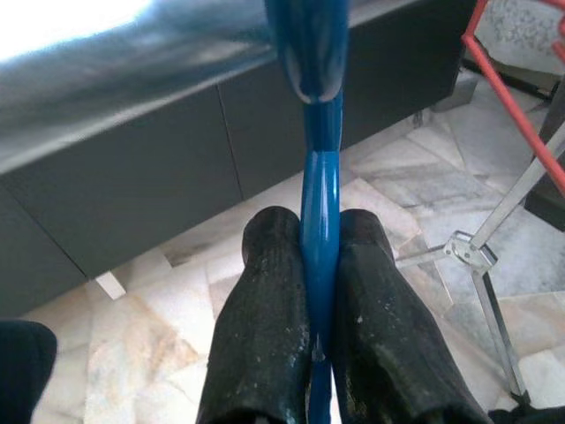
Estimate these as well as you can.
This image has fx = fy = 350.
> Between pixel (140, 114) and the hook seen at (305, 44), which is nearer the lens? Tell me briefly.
The nearer one is the hook seen at (305, 44).
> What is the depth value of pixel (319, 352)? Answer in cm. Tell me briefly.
The camera is 7.4 centimetres from pixel (319, 352).
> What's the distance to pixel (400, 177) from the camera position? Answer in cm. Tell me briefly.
Looks like 114.3 centimetres.
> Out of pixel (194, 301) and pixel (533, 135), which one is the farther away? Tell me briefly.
The more distant is pixel (194, 301).
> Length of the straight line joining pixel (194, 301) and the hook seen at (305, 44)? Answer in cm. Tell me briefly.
I get 91.4 centimetres.
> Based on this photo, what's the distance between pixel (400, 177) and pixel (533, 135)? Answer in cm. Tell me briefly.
It's about 86.8 centimetres.
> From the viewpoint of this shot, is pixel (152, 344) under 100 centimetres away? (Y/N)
Y
